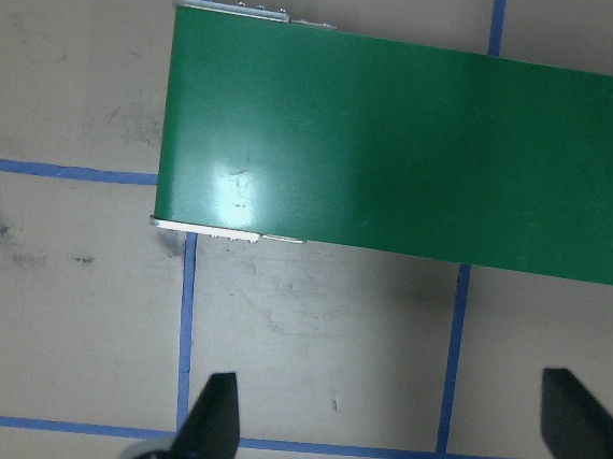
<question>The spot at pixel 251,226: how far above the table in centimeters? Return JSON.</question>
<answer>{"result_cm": 7}</answer>
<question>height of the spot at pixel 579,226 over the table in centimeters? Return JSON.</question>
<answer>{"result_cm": 7}</answer>
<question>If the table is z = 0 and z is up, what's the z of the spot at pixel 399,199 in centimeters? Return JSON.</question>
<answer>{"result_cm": 7}</answer>
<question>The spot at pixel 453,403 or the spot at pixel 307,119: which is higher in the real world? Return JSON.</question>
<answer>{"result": "spot at pixel 307,119"}</answer>
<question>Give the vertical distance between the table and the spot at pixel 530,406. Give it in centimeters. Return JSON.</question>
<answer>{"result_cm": 0}</answer>
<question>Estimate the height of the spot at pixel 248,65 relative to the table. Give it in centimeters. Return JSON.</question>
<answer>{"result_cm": 7}</answer>
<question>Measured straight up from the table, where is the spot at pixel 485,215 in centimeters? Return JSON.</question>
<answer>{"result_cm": 7}</answer>
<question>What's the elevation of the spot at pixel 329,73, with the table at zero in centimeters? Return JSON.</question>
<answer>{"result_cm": 7}</answer>
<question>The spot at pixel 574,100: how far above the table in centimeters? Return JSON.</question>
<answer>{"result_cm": 7}</answer>
